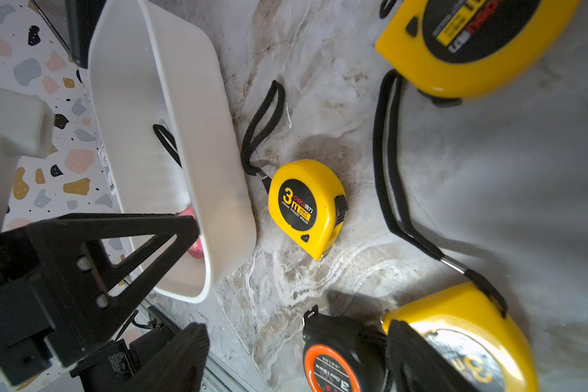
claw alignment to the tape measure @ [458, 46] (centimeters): right 6.0 and up 9.9
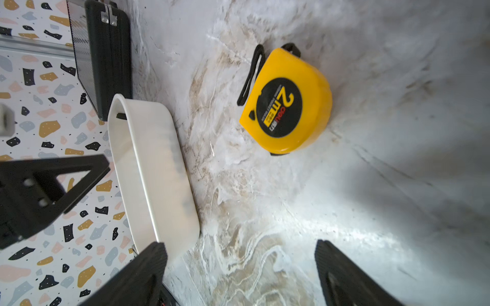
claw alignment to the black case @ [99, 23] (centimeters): left 25.0 and up 14.0
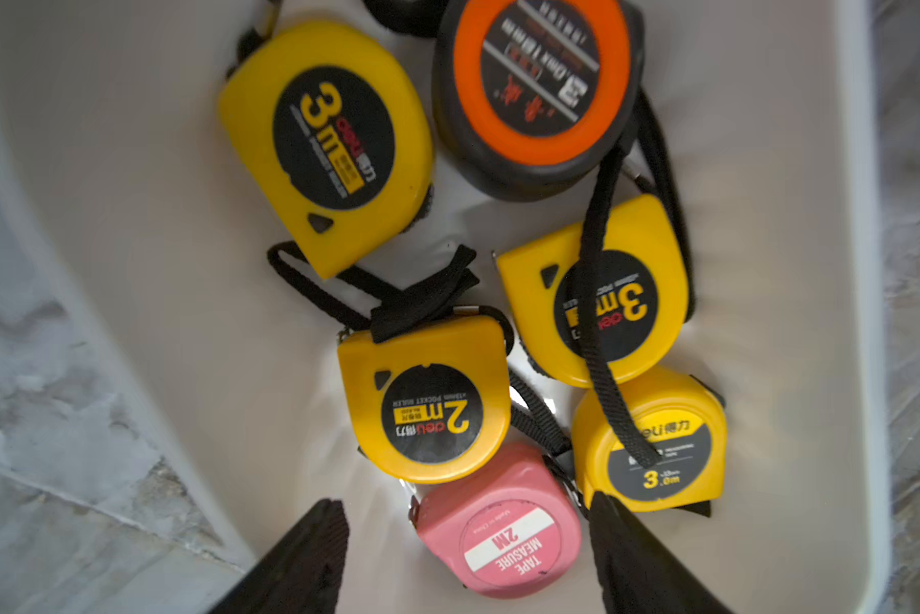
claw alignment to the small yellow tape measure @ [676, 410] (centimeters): right 7.4 and up 0.6
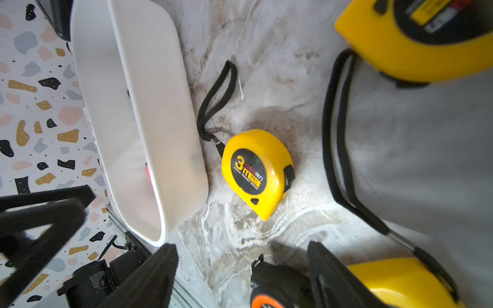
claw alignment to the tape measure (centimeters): right 0.9 and up 2.4
